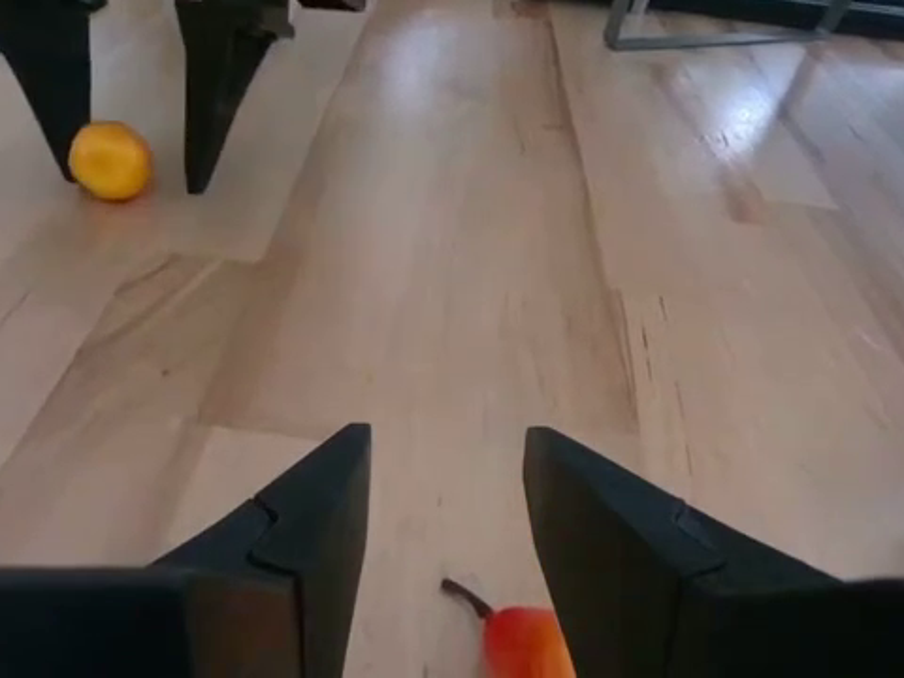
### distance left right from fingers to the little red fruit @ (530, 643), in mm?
16 to the right

